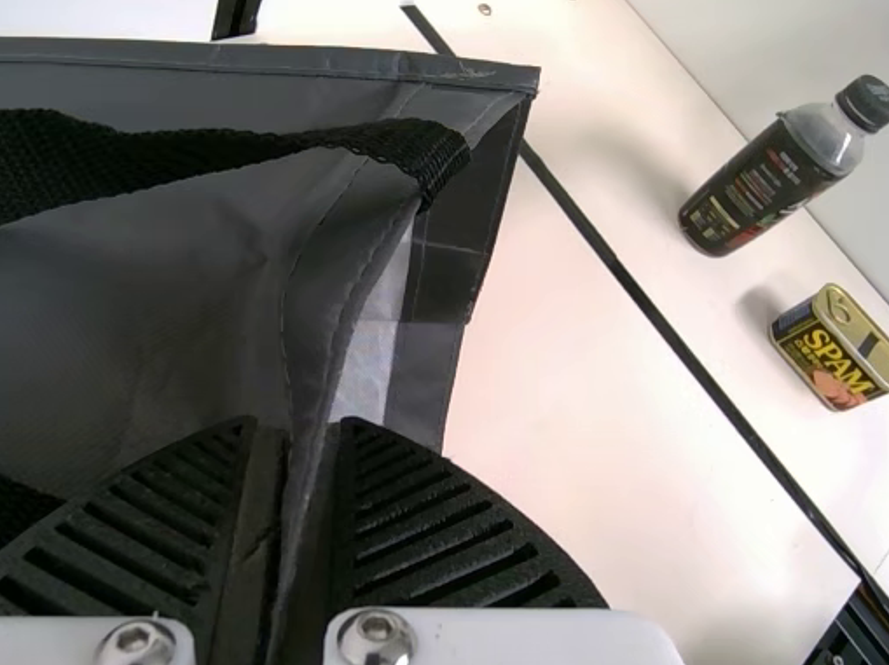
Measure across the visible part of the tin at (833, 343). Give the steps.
Real span ≈ 9.4 cm
Opposite edges: (799, 304), (879, 396)
Span in pixels = √((879 - 799)² + (396 - 304)²) = 122 px
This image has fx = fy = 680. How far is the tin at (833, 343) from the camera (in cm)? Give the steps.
Depth = focal length · real span / span in pixels = 680 · 9.4 / 122 = 52.4 cm
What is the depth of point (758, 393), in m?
0.547
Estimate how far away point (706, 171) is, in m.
0.658
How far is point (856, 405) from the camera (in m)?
0.554
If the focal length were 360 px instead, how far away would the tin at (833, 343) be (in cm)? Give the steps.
Depth = focal length · real span / span in pixels = 360 · 9.4 / 122 = 27.7 cm
